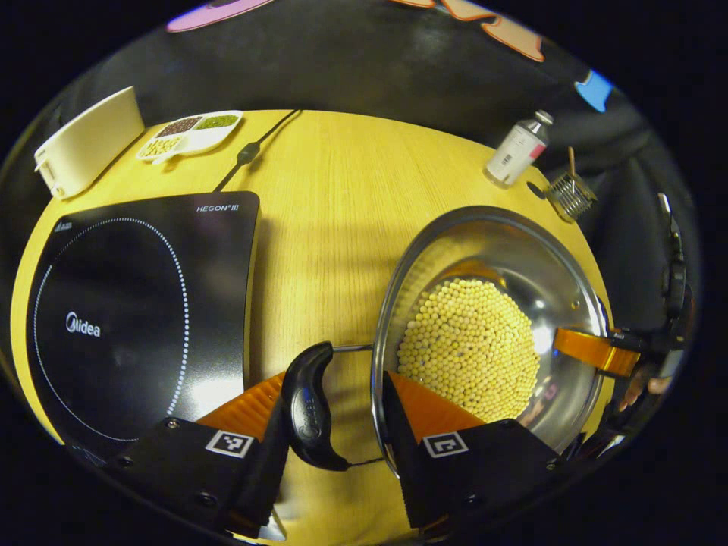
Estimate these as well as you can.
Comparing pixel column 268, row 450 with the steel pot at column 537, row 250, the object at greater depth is the steel pot at column 537, row 250.
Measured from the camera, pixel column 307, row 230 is 8.0in away.
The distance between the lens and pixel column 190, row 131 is 8.8in.
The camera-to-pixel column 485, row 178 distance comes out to 13.1in.
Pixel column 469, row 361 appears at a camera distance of 6.8in.
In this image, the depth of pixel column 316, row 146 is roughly 10.6in.
